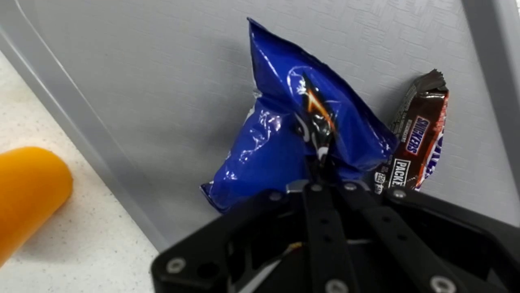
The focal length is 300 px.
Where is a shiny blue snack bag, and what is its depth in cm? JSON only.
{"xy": [311, 118], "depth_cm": 14.0}
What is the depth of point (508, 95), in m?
0.202
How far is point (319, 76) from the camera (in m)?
0.141
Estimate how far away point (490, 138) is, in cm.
22.3
